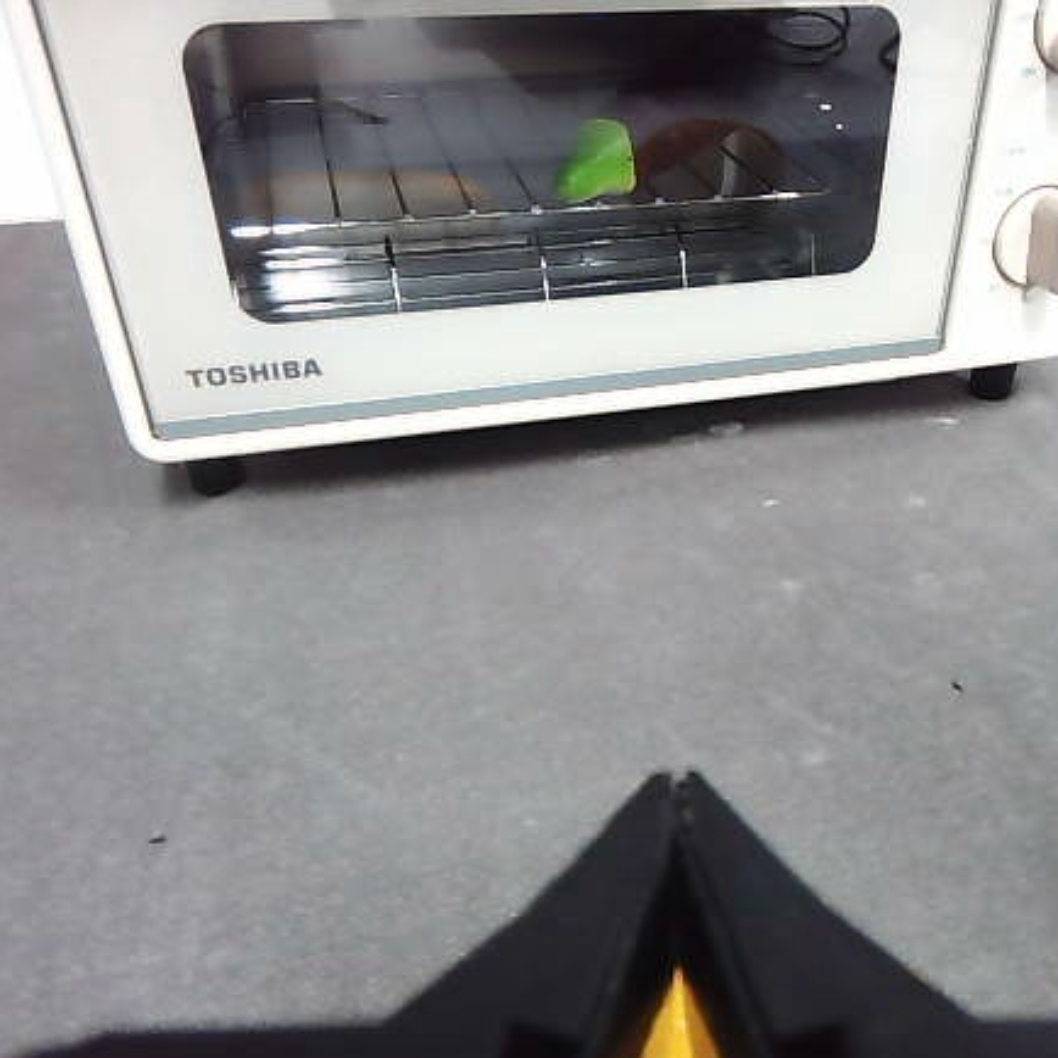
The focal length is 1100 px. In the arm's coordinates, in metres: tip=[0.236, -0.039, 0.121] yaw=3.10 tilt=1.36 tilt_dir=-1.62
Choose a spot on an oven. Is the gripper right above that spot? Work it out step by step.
Oven: at (108, 269)
Where the gripper would land: below the image
Offset right in the image ≈ -0.171 m
Offset up in the image ≈ 0.245 m
Image right, in the arm's axes = (cos(yaw), sin(yaw)) = (cos(3.10), sin(3.10)) = (-0.999, 0.042)
Image up, in the arm's axes = (-sin(yaw), cos(yaw)) = (-0.042, -0.999)
Move = offset right × image right + offset up × image up = -0.171 × (-0.999, 0.042) + 0.245 × (-0.042, -0.999) = (0.161, -0.252) m
Target = tip + move = (0.236, -0.039) + (0.161, -0.252) = (0.397, -0.291) m
Distance to move = √(0.161² + (-0.252)²) = 0.299 m
Lined up (within 0.02 m)? 0.299 ≥ 0.02, so no
